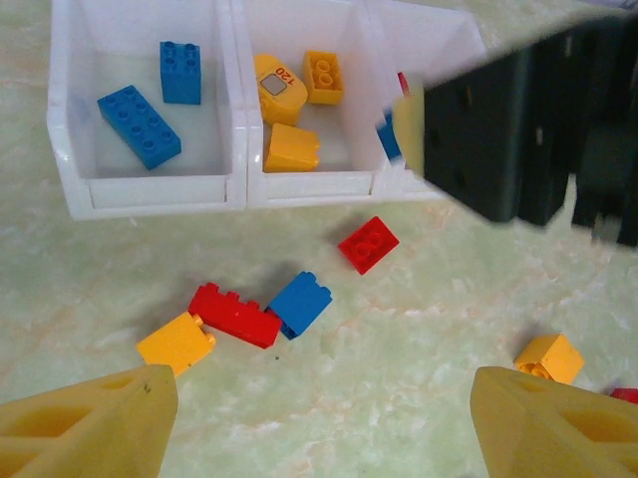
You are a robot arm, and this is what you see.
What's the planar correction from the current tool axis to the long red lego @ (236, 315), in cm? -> 6.1cm left, 10.7cm down.
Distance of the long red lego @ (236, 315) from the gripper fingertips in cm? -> 18.8cm.
